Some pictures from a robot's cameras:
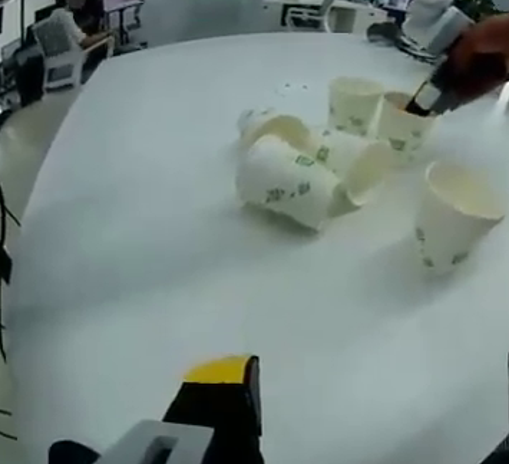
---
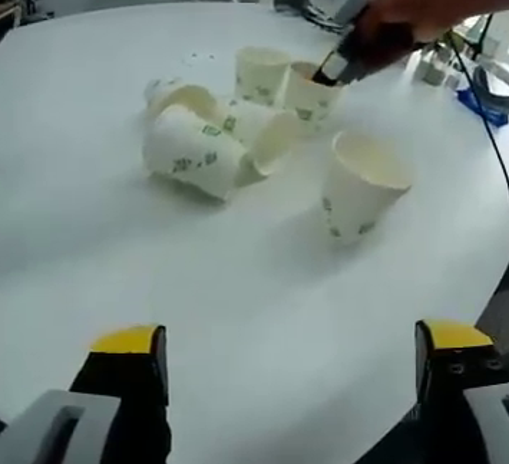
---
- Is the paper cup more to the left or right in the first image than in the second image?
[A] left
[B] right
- B
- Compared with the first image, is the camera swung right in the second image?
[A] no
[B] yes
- B
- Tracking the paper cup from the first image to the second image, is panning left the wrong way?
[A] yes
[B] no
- B
